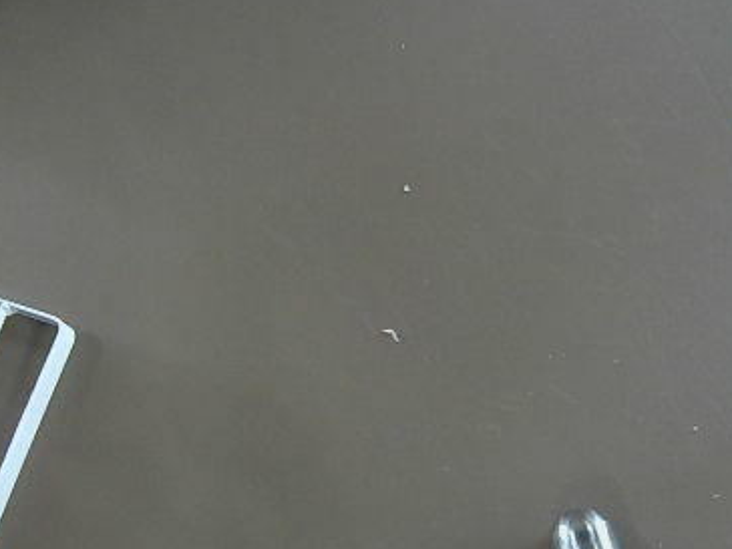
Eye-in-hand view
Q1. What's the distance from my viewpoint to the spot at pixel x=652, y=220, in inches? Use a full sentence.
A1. From the lens, the spot at pixel x=652, y=220 is about 15.1in away.

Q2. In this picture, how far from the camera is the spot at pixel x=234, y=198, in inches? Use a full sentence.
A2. The camera is separated from the spot at pixel x=234, y=198 by 15.6in.

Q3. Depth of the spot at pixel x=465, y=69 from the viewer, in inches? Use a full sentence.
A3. The photo places the spot at pixel x=465, y=69 at a depth of 16.2in.

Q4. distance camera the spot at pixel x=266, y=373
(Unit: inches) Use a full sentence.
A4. The camera sees the spot at pixel x=266, y=373 at a depth of 14.7in.

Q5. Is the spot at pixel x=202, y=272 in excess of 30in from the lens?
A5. no

